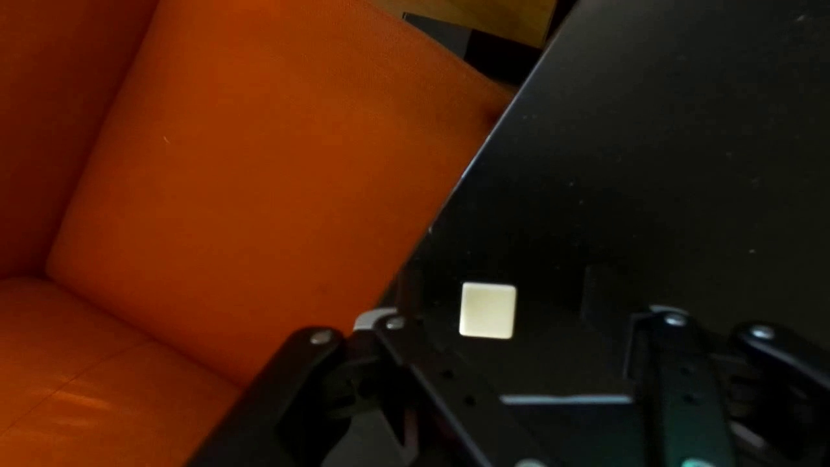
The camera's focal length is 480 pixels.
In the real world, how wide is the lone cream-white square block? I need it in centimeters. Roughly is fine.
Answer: About 2 cm
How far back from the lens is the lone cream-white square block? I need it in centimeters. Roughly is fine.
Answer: About 17 cm
